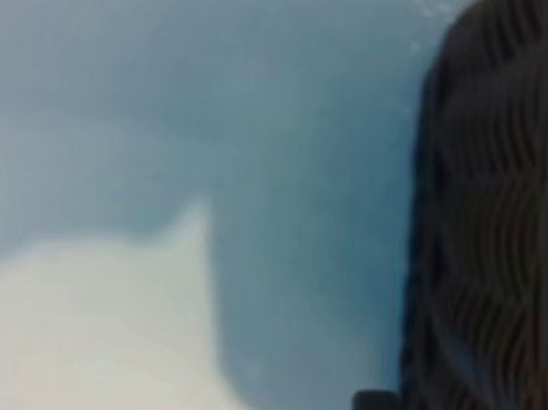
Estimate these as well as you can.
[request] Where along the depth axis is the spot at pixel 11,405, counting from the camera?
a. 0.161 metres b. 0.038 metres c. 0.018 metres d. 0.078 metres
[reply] a.
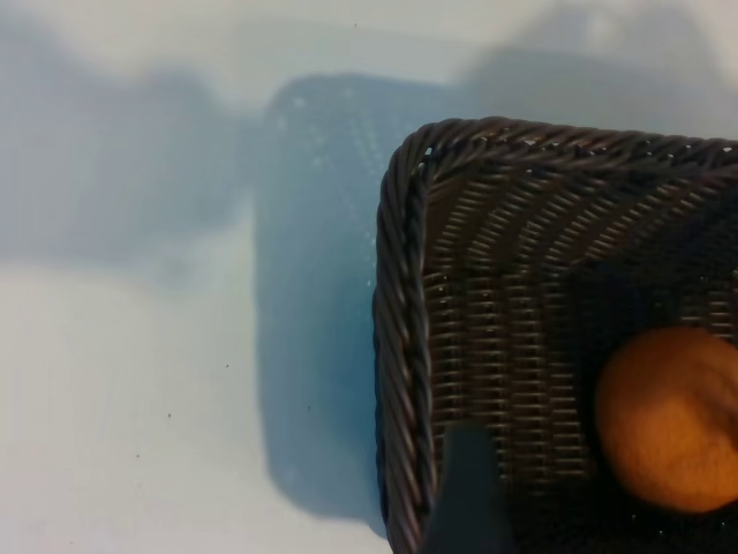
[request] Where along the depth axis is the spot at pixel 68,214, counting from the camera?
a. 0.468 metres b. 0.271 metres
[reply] b.
